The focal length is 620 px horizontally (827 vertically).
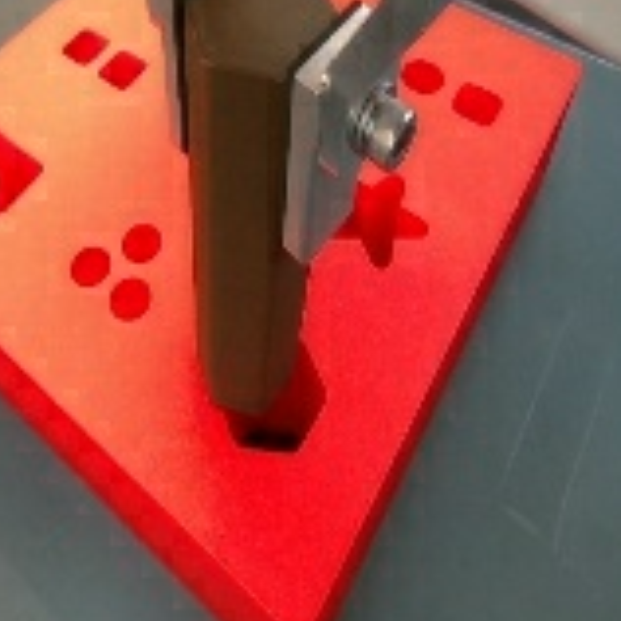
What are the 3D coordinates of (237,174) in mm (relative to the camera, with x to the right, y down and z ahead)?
(-17, -23, 137)

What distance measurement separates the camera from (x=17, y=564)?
0.215 m

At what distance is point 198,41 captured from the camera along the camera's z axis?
124 mm

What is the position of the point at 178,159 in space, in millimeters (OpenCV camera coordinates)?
(-54, -47, 247)

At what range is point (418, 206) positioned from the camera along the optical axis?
24.2cm

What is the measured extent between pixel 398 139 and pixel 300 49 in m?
0.024

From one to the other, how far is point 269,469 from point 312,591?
0.098 ft

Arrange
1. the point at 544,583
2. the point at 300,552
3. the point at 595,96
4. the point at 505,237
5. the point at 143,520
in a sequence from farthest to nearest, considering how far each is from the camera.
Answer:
the point at 595,96
the point at 505,237
the point at 544,583
the point at 143,520
the point at 300,552

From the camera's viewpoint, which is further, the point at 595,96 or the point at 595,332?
the point at 595,96

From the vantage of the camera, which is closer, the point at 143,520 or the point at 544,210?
the point at 143,520

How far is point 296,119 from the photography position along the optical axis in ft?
0.407

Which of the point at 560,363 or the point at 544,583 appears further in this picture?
the point at 560,363

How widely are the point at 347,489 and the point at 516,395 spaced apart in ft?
0.351

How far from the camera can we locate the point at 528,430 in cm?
25.8

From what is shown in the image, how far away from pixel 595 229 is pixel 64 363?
0.248 meters

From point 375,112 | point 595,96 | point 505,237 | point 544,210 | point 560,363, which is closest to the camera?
point 375,112

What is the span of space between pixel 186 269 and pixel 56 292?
47 mm

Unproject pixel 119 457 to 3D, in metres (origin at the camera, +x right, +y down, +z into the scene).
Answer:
(-0.059, 0.034, 0.185)

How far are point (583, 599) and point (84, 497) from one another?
0.182 m

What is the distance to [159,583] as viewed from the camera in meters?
0.217

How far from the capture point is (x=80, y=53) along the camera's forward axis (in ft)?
0.938

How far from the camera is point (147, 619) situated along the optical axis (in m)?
0.211

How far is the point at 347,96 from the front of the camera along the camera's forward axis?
0.122m
